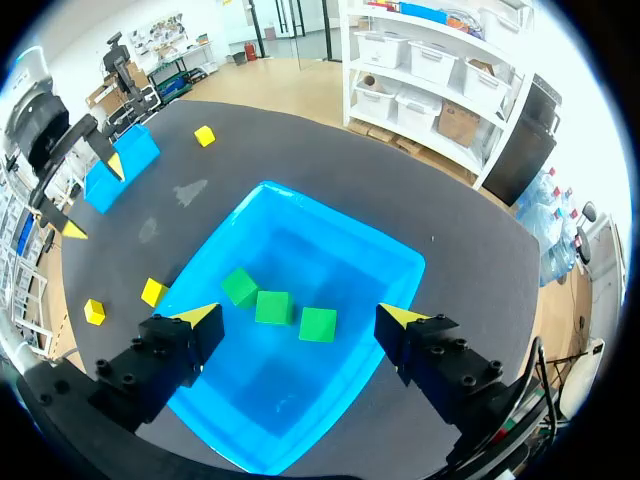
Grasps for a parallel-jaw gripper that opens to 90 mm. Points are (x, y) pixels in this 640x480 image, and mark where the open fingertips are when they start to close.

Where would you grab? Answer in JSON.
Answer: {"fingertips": [[278, 283], [278, 340]]}

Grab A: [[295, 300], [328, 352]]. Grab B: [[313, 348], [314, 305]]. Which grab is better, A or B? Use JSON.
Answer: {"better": "B", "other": "blocked"}

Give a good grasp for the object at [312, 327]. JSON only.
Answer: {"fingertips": [[317, 349], [318, 303]]}

